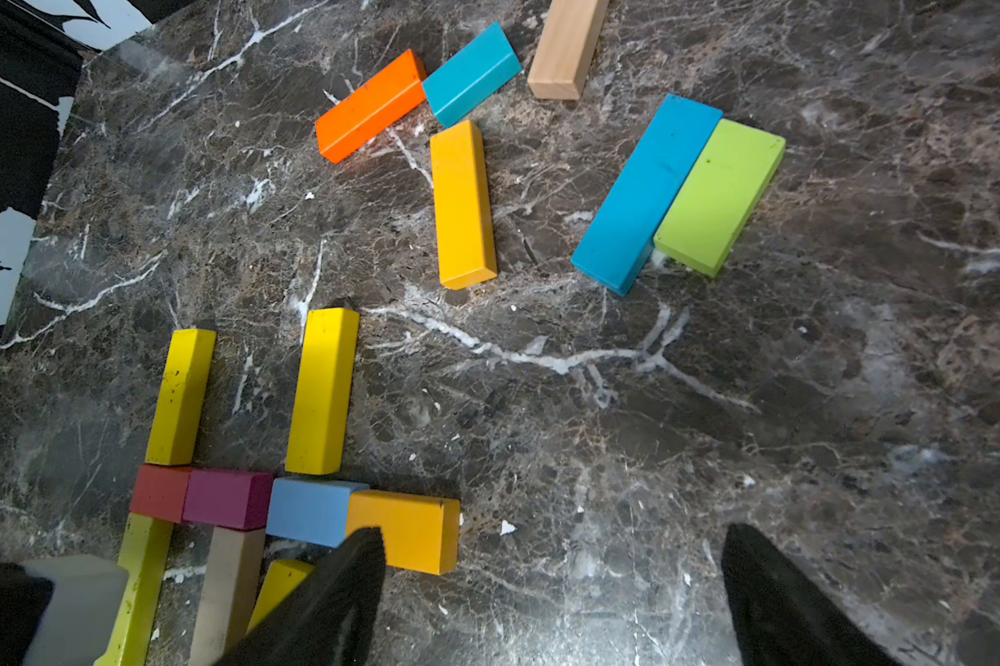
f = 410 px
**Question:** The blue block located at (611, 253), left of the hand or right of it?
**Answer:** right

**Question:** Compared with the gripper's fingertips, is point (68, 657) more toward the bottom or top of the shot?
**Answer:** bottom

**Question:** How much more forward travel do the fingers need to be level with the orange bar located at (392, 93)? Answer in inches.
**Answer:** 9.6 in

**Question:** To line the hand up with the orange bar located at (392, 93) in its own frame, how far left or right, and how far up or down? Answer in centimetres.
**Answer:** 10.7 cm to the left / 8.6 cm up

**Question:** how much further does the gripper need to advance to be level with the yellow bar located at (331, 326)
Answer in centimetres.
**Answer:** 15.6 cm

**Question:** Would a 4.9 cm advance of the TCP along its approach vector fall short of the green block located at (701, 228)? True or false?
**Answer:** true

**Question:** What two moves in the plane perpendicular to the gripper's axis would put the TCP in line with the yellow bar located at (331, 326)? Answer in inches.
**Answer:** 5.3 in to the left / 1.3 in down

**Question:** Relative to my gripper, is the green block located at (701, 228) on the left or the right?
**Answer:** right

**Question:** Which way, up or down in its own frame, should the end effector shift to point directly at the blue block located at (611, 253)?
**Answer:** up

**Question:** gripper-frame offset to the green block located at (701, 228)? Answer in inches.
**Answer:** 2.6 in to the right / 1.5 in up / 4.5 in forward

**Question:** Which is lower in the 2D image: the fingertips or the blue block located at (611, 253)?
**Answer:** the fingertips

